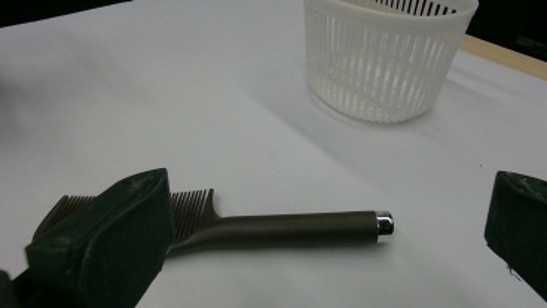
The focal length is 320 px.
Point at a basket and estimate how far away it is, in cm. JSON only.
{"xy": [385, 29], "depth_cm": 21.3}
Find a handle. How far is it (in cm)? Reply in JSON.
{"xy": [284, 231], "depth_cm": 18.4}
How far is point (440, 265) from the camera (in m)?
0.186
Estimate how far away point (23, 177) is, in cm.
23.5
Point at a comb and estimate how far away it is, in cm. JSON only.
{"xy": [205, 231], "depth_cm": 18.8}
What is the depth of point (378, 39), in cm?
22.1
